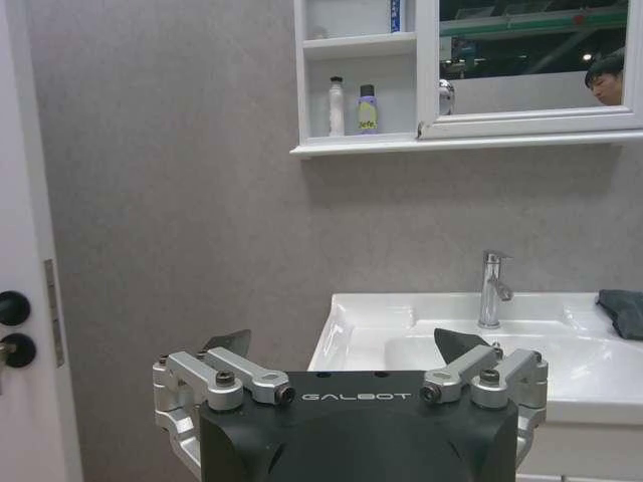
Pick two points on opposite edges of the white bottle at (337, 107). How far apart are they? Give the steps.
Actual size ~ 14.4 cm
Edge pixels: (337, 76), (337, 136)
Size in the image = 136 - 76 = 60 px
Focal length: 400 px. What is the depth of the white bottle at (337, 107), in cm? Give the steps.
Depth = focal length * actual size / size in the image = 400 * 14.4 / 60 = 96.0 cm
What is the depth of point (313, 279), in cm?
109.3
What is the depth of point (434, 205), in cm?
102.5
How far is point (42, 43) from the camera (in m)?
1.11
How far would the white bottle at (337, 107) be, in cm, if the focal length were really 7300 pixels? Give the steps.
Depth = focal length * actual size / size in the image = 7300 * 14.4 / 60 = 1752.0 cm
